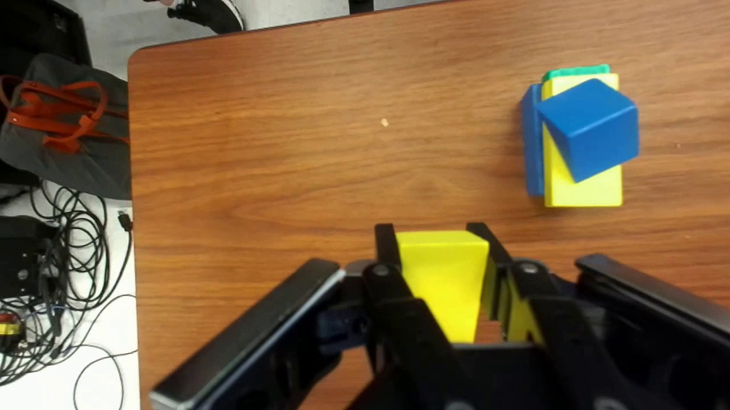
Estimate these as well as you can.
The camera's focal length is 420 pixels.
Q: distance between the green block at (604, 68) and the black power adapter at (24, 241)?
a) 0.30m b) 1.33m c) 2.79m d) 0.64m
b
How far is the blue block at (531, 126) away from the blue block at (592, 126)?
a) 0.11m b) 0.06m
b
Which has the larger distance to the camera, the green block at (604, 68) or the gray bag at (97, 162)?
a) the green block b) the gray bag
b
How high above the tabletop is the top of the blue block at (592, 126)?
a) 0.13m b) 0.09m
b
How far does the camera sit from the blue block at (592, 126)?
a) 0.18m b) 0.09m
a
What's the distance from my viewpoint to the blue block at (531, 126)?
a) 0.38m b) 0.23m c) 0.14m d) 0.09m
b
